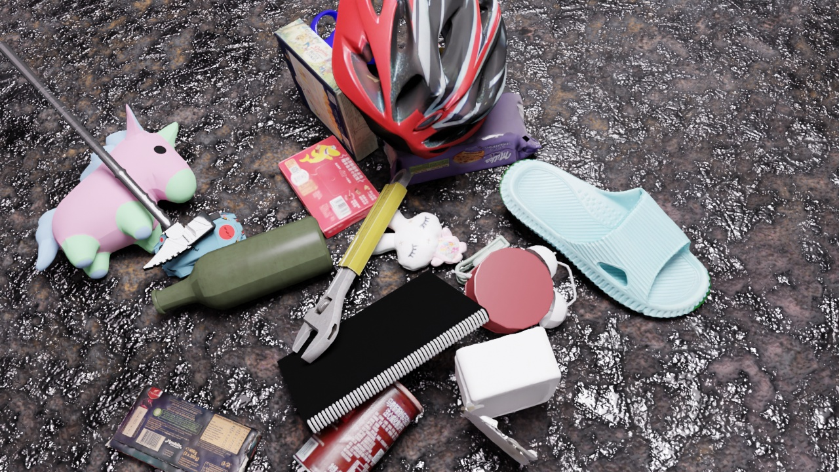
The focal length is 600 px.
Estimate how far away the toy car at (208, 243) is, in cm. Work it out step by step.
Edges: (163, 270), (239, 222)
Actual span: about 11.1 cm
Span in the image = sqrt((239 - 163)^2 + (270 - 222)^2) = 90 px
Distance = focal length * actual span / span in the image = 600 * 11.1 / 90 = 74.0 cm
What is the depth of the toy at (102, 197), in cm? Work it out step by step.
Edges: (178, 124), (72, 265)
Actual span: about 22.4 cm
Span in the image = sqrt((178 - 72)^2 + (265 - 124)^2) = 176 px
Distance = focal length * actual span / span in the image = 600 * 22.4 / 176 = 76.4 cm
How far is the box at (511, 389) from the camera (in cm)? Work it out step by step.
Edges: (525, 329), (524, 465)
Actual span: about 13.5 cm
Span in the image = sqrt((525 - 524)^2 + (465 - 329)^2) = 136 px
Distance = focal length * actual span / span in the image = 600 * 13.5 / 136 = 59.6 cm
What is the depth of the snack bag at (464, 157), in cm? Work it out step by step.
Edges: (390, 175), (523, 118)
Actual span: about 19.5 cm
Span in the image = sqrt((523 - 390)^2 + (175 - 118)^2) = 145 px
Distance = focal length * actual span / span in the image = 600 * 19.5 / 145 = 80.7 cm
